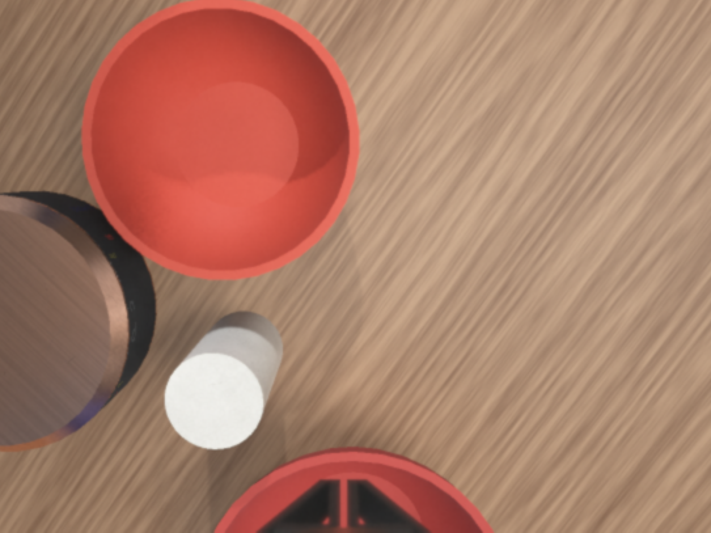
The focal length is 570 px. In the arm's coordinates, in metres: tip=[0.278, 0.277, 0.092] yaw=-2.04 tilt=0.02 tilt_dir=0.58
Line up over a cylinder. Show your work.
Cylinder: pixel (225, 381)
Going straight down, the gripper lands at: (348, 302)
Error right in the image ≈ -0.035 m
Error up in the image ≈ -0.012 m
Image right, in the arm's axes = (cos(yaw), sin(yaw)) = (cos(-2.04), sin(-2.04)) = (-0.452, -0.892)
Image up, in the arm's axes = (-sin(yaw), cos(yaw)) = (0.892, -0.452)
Move = error right · image right + error up · image up = -0.035 · (-0.452, -0.892) + (-0.012) · (0.892, -0.452) = (0.005, 0.037) m
Target = tip + move = (0.278, 0.277) + (0.005, 0.037) = (0.283, 0.314) m
Length of the move = √(0.005² + 0.037²) = 0.037 m
Lined up already (within 0.02 m)? 0.037 ≥ 0.02, so no
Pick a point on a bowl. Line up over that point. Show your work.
Bowl: pixel (220, 139)
Going straight down, the gripper lands at: (348, 302)
Error right in the image ≈ -0.046 m
Error up in the image ≈ 0.060 m
Image right, in the arm's axes = (cos(yaw), sin(yaw)) = (cos(-2.04), sin(-2.04)) = (-0.452, -0.892)
Image up, in the arm's axes = (-sin(yaw), cos(yaw)) = (0.892, -0.452)
Move = error right · image right + error up · image up = -0.046 · (-0.452, -0.892) + 0.060 · (0.892, -0.452) = (0.074, 0.014) m
Target = tip + move = (0.278, 0.277) + (0.074, 0.014) = (0.352, 0.291) m
Length of the move = √(0.074² + 0.014²) = 0.075 m
Lined up already (within 0.02 m)? 0.075 ≥ 0.02, so no
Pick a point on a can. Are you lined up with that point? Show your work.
Can: pixel (24, 317)
Going straight down, the gripper lands at: (348, 302)
Error right in the image ≈ -0.102 m
Error up in the image ≈ 0.003 m
Image right, in the arm's axes = (cos(yaw), sin(yaw)) = (cos(-2.04), sin(-2.04)) = (-0.452, -0.892)
Image up, in the arm's axes = (-sin(yaw), cos(yaw)) = (0.892, -0.452)
Move = error right · image right + error up · image up = -0.102 · (-0.452, -0.892) + 0.003 · (0.892, -0.452) = (0.049, 0.090) m
Target = tip + move = (0.278, 0.277) + (0.049, 0.090) = (0.327, 0.367) m
Length of the move = √(0.049² + 0.090²) = 0.102 m
Lined up (within 0.02 m)? 0.102 ≥ 0.02, so no
